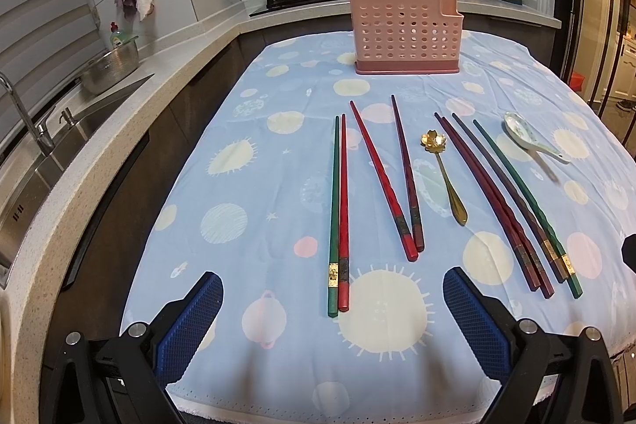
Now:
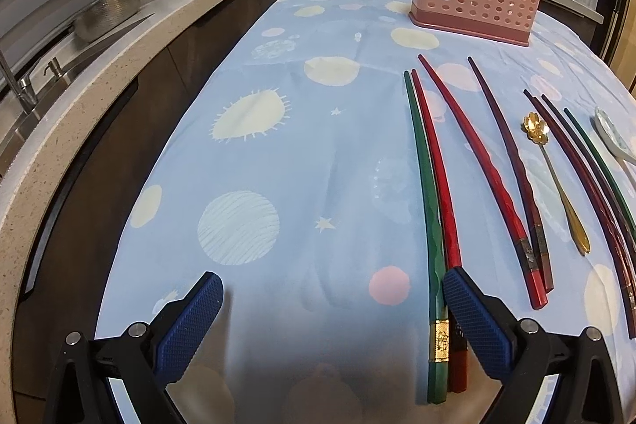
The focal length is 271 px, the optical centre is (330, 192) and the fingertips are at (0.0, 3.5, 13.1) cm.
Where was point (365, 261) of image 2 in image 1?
[293, 234]
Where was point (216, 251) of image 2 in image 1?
[211, 237]
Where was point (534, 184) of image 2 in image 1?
[421, 181]
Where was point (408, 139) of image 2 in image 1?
[329, 163]
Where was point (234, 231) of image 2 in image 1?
[221, 225]
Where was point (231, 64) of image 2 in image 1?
[218, 122]
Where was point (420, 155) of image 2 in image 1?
[334, 173]
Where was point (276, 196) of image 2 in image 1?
[246, 205]
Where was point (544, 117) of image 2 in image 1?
[447, 131]
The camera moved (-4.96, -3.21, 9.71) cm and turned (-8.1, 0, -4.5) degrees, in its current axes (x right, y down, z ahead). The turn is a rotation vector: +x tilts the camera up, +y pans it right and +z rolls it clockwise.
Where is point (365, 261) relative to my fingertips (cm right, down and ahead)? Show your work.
Same point in image 1: (293, 234)
Lens distortion: small
Without the rotation = (293, 234) rotated by (8.1, 0, 4.5) degrees = (292, 192)
Shift in x = 292 - 365 = -73 px
Pixels from centre = 292 - 330 = -38 px
Depth = (focal length × move right - pixels from centre × move ahead) / shift = (271 × (-4.96) - (-38) × 9.71) / (-73) = (-1344.16 - (-368.98)) / (-73) = -975.18 / (-73) = 13.4 cm
Right of the camera = (x - centre x) × depth / focal length = (365 - 330) × 13.4 / 271 = 1.7 cm
Down from the camera = (y - centre y) × depth / focal length = (261 - 192) × 13.4 / 271 = 3.4 cm
Offset = (right, down, depth) - fingertips = (1.7, 3.4, 13.4) - (0.0, 3.5, 13.1) = (1.7, -0.1, 0.3) cm
If I closed now, would that point be between the fingertips? yes
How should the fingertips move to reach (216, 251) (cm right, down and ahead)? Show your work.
Same point in image 1: (211, 237)
Lens distortion: small
Without the rotation = (211, 237) rotated by (8.1, 0, 4.5) degrees = (211, 189)
Shift in y = 189 - 251 = -62 px
Pixels from centre = 189 - 192 = -3 px
Depth = (focal length × move down - pixels from centre × move ahead) / shift = (271 × (-3.21) - (-3) × 9.71) / (-62) = (-869.91 - (-29.13)) / (-62) = -840.78 / (-62) = 13.6 cm
Right of the camera ≈ -6.2 cm
Down from the camera ≈ 3.2 cm
Offset = (right, down, depth) - fingertips = (-6.2, 3.2, 13.6) - (0.0, 3.5, 13.1) = (-6.2, -0.3, 0.5) cm
If I closed now, would that point be between the fingertips? no
